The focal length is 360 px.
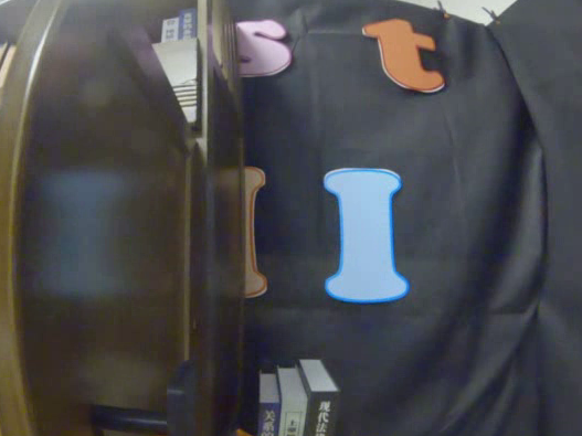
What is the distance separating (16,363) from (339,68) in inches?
34.06

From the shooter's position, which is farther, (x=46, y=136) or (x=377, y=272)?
(x=377, y=272)

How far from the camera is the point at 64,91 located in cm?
9.2

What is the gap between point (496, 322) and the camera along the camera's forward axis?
0.642m

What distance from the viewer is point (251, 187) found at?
0.686 m

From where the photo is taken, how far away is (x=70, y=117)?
0.097 meters

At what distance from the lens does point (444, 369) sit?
2.055 ft

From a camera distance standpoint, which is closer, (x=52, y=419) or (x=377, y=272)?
(x=52, y=419)

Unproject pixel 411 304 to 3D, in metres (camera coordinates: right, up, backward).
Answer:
(0.243, -0.176, -0.650)

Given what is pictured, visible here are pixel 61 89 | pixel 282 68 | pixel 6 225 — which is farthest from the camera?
pixel 282 68

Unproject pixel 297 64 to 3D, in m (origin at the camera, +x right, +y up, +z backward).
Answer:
(0.038, 0.417, -0.777)

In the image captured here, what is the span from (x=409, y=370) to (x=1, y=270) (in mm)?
721

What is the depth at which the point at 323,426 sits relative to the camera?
0.365 metres

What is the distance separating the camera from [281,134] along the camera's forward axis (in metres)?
0.727

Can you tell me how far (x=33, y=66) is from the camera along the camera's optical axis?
7.4 centimetres

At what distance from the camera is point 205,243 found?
1.076ft

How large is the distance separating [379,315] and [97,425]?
618 mm

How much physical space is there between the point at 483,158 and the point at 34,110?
0.825 metres

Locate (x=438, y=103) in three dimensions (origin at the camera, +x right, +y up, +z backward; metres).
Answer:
(0.359, 0.318, -0.751)

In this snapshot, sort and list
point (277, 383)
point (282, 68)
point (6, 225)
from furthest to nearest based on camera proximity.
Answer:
point (282, 68), point (277, 383), point (6, 225)

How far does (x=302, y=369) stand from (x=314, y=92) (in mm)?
638

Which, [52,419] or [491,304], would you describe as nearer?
[52,419]

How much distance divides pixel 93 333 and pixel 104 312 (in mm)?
15
